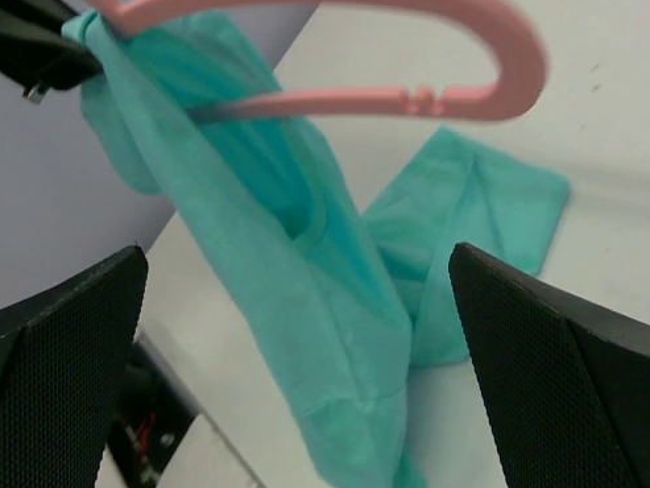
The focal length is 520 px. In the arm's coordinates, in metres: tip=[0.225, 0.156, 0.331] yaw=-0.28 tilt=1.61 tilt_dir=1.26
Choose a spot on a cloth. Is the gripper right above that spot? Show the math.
Cloth: pixel (256, 187)
Spot straight below the gripper: (607, 471)
Gap right in the image ≈ -0.119 m
Gap up in the image ≈ 0.157 m
Image right, in the arm's axes = (cos(yaw), sin(yaw)) = (cos(-0.28), sin(-0.28)) = (0.961, -0.276)
Image up, in the arm's axes = (-sin(yaw), cos(yaw)) = (0.276, 0.961)
Move = gap right · image right + gap up · image up = -0.119 · (0.961, -0.276) + 0.157 · (0.276, 0.961) = (-0.071, 0.184) m
New position = tip + move = (0.225, 0.156) + (-0.071, 0.184) = (0.154, 0.340) m
Distance to move = √((-0.071)² + 0.184²) = 0.197 m
Lined up (within 0.02 m)? 0.197 ≥ 0.02, so no
